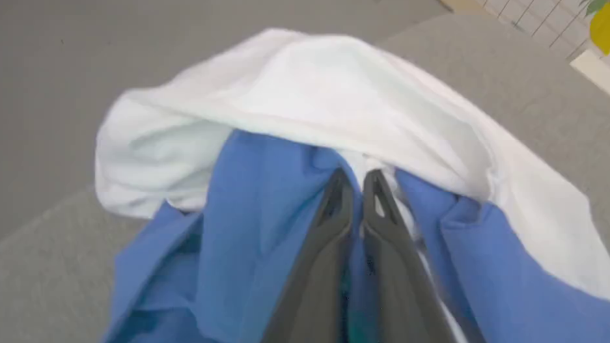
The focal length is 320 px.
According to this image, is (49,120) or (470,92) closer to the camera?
(470,92)

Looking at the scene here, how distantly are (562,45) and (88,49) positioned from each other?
3.607 ft

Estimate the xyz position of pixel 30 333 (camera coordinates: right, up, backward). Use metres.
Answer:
(-0.143, -0.085, -0.180)

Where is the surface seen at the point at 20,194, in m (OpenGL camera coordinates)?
(-0.504, -0.041, -0.611)

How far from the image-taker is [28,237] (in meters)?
0.208

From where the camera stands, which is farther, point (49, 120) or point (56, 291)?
point (49, 120)

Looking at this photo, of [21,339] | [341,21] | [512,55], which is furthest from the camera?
[341,21]

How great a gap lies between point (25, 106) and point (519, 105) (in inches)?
34.91

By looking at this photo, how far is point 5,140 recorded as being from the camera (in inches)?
26.14

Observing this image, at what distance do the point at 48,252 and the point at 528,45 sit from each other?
423mm

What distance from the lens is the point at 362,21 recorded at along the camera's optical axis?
836 millimetres

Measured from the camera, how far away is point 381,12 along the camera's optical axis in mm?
855

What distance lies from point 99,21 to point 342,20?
0.607m

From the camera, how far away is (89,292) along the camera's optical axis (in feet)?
0.608

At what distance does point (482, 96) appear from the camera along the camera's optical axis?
24.1 centimetres

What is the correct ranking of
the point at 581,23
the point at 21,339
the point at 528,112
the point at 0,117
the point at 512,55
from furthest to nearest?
1. the point at 0,117
2. the point at 581,23
3. the point at 512,55
4. the point at 528,112
5. the point at 21,339

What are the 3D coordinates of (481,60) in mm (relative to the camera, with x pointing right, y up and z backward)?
(162, 102, -269)

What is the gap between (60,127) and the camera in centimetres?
68.0

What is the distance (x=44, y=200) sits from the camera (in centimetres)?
60.7

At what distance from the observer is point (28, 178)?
0.628 m

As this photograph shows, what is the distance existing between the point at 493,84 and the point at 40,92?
86.4 centimetres

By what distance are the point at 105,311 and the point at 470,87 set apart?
0.949 feet

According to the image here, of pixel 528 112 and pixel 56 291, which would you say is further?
pixel 528 112
